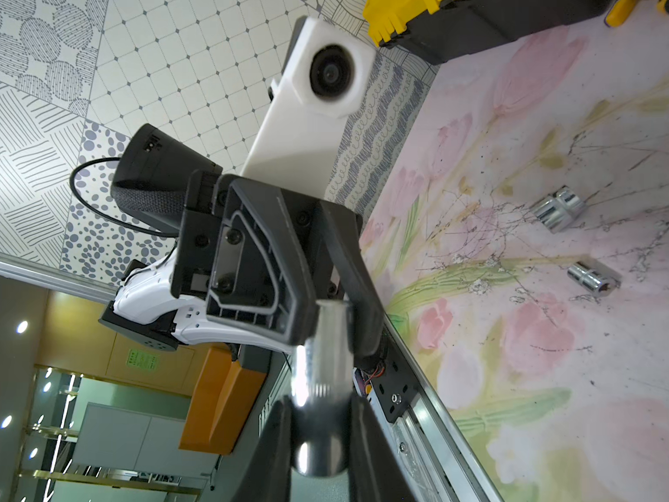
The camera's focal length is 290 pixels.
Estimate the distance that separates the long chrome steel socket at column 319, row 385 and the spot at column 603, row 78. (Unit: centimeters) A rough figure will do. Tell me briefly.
Approximately 39 cm.
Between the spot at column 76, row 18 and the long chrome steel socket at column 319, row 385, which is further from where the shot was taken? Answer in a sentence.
The more distant is the spot at column 76, row 18.
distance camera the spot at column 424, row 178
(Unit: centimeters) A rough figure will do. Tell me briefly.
Looks like 52 cm.
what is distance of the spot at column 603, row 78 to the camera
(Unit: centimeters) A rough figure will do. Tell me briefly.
Roughly 30 cm.
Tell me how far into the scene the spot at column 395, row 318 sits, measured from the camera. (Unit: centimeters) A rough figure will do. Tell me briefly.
47 cm or so.
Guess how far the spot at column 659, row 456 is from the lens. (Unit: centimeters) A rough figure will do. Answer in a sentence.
I'd estimate 20 cm.
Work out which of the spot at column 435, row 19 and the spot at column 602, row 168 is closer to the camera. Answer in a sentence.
Pretty sure it's the spot at column 602, row 168.
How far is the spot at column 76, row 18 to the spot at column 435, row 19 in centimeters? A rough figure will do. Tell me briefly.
59 cm or so.
